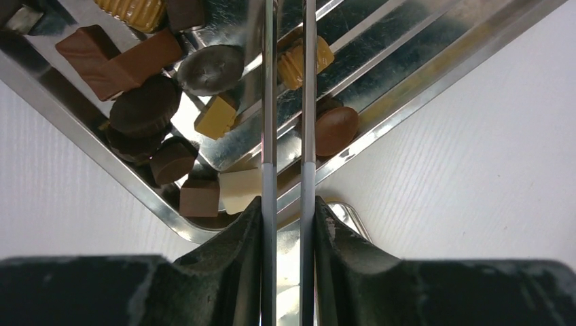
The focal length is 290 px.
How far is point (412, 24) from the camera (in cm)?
18.5
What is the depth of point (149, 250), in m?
0.205
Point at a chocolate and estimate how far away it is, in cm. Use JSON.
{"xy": [89, 49], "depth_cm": 14.2}
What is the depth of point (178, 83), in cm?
16.3
